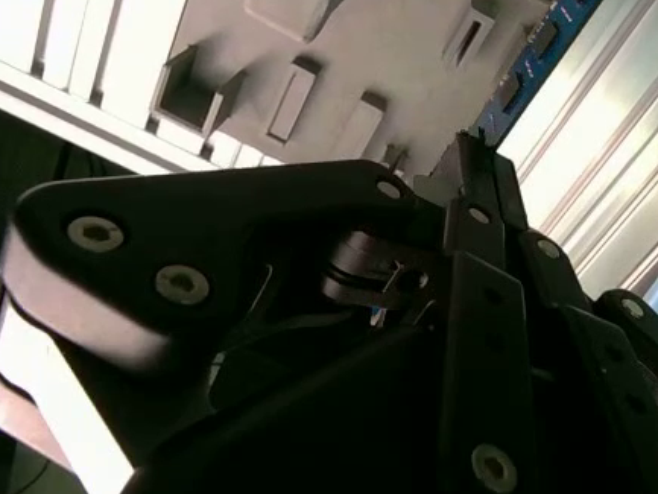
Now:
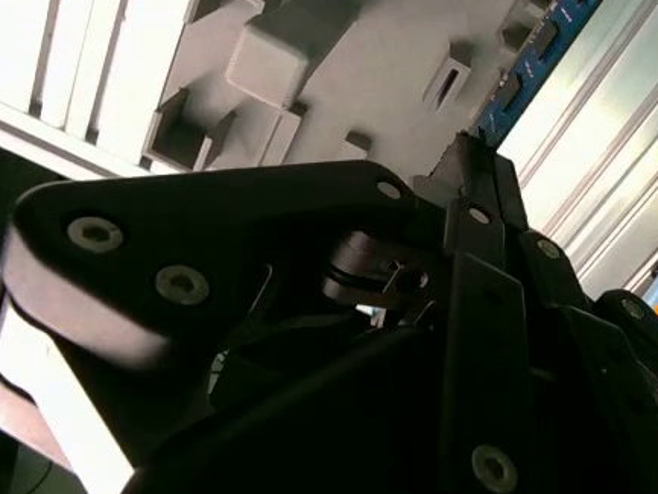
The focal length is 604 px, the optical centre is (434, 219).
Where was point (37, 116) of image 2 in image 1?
[39, 77]
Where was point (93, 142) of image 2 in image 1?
[98, 104]
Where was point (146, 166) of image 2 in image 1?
[153, 129]
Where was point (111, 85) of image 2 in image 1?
[117, 44]
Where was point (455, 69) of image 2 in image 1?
[477, 21]
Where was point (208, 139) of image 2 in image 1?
[219, 95]
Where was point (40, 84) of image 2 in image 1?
[42, 43]
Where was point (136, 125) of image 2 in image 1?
[142, 86]
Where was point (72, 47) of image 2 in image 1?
[76, 3]
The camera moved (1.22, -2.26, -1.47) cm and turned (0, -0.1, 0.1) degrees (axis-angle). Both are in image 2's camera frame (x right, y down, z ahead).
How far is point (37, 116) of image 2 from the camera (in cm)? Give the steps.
Match in image 1: (39, 77)
Lens distortion: small
Without the rotation = (39, 77) rotated by (0, 0.1, -0.1) degrees = (40, 78)
Shift in y = 78 - 116 = -38 px
Pixels from centre = 78 - 219 = -141 px
Depth = (focal length * move down - pixels from centre * move ahead) / shift = (604 * (-2.26) - (-141) * (-1.47)) / (-38) = (-1365.04 - 207.27) / (-38) = -1572.31 / (-38) = 41.4 cm
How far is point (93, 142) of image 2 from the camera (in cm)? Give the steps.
Match in image 1: (98, 104)
Lens distortion: small
Without the rotation = (98, 104) rotated by (0, 0.1, -0.1) degrees = (99, 105)
Shift in y = 105 - 142 = -37 px
Pixels from centre = 105 - 219 = -114 px
Depth = (focal length * move down - pixels from centre * move ahead) / shift = (604 * (-2.26) - (-114) * (-1.47)) / (-37) = (-1365.04 - 167.58) / (-37) = -1532.62 / (-37) = 41.4 cm
